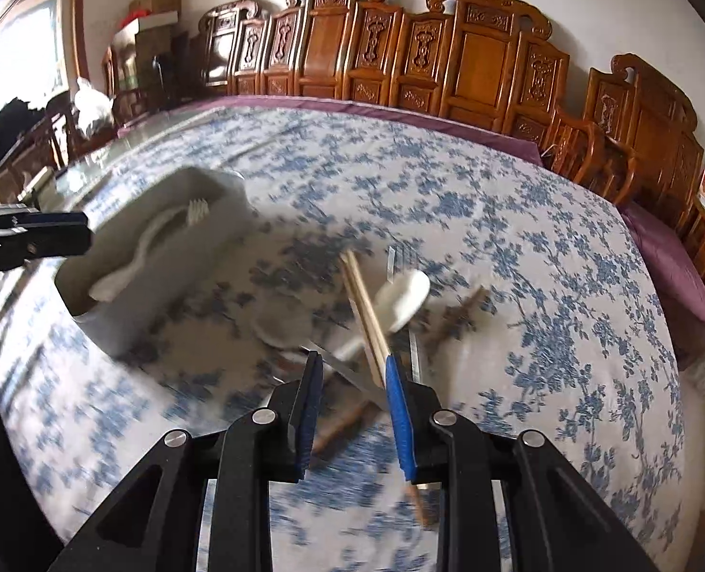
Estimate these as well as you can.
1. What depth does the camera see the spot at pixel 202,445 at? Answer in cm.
Approx. 6.8 centimetres
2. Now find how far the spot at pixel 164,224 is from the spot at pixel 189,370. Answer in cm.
Approx. 19.0 centimetres
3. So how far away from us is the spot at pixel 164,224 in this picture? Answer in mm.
Approx. 281 millimetres
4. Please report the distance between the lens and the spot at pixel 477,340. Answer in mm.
Approx. 214 millimetres
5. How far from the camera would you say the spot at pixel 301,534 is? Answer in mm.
Approx. 120 millimetres
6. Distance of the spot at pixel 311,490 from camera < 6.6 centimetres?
No
